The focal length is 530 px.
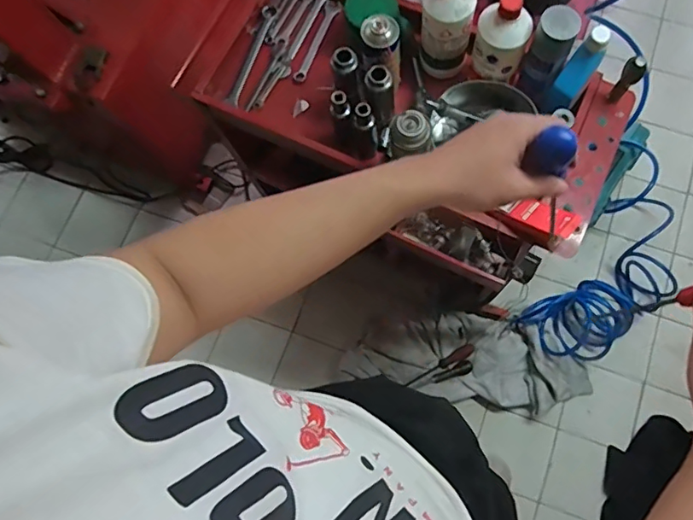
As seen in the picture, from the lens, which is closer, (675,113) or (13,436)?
(13,436)

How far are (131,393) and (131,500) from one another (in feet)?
0.16

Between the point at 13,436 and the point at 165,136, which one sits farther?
the point at 165,136

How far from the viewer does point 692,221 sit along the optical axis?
1.58 m

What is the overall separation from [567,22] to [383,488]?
0.77 m

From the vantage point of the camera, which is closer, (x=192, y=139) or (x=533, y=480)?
(x=533, y=480)

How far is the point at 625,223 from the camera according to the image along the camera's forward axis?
5.124 ft

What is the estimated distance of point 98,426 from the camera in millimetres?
233

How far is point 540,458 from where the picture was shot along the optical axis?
1.46m

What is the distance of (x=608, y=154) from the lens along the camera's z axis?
0.90 meters

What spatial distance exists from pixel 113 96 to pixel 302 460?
147.8 centimetres

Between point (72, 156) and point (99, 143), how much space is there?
0.13 m

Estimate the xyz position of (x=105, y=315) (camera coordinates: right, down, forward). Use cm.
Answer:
(-14.1, 3.2, 32.5)

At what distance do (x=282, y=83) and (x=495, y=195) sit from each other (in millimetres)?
697

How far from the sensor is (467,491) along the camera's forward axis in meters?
0.47

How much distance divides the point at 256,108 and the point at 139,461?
0.89 m

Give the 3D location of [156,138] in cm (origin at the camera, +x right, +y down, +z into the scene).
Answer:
(-58.4, -38.0, 168.8)

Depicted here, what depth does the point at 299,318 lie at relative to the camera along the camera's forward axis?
1587mm

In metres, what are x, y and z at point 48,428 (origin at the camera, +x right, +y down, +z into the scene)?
(-0.115, 0.065, 0.218)

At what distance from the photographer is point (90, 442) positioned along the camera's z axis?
226 millimetres

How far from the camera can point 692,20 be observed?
178.7 centimetres

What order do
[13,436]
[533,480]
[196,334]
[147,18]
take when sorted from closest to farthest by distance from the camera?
[13,436] < [196,334] < [147,18] < [533,480]

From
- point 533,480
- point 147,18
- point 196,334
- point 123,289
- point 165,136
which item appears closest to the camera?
point 123,289
